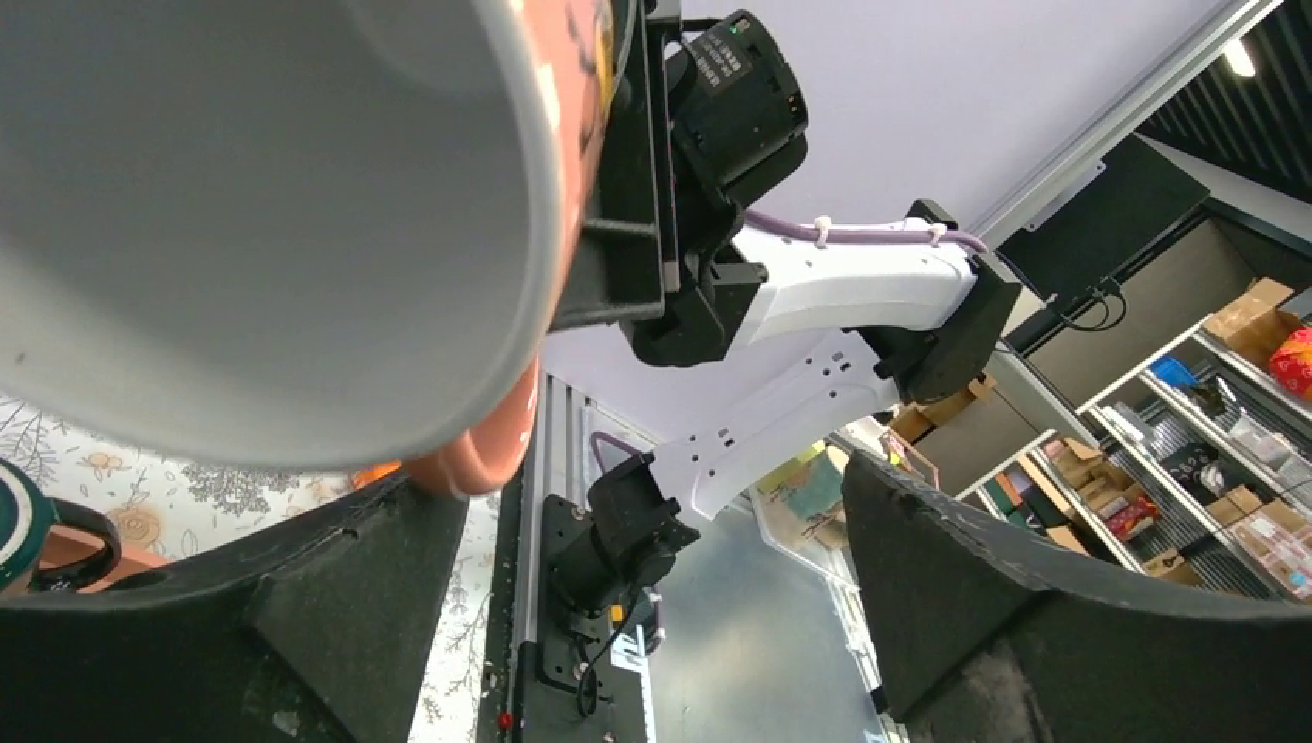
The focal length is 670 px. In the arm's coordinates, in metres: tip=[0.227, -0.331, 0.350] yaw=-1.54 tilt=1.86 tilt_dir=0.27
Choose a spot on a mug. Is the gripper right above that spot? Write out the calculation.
Mug: at (34, 511)
Going straight down, the gripper lands: below the image
Offset right in the image ≈ -0.141 m
Offset up in the image ≈ 0.093 m
Image right, in the arm's axes = (cos(yaw), sin(yaw)) = (cos(-1.54), sin(-1.54)) = (0.031, -1.000)
Image up, in the arm's axes = (-sin(yaw), cos(yaw)) = (1.000, 0.031)
Move = offset right * image right + offset up * image up = -0.141 * (0.031, -1.000) + 0.093 * (1.000, 0.031) = (0.089, 0.144) m
Target = tip + move = (0.227, -0.331) + (0.089, 0.144) = (0.316, -0.187) m
Length of the move = sqrt(0.089^2 + 0.144^2) = 0.169 m
Lined up (within 0.02 m)? 0.169 >= 0.02, so no
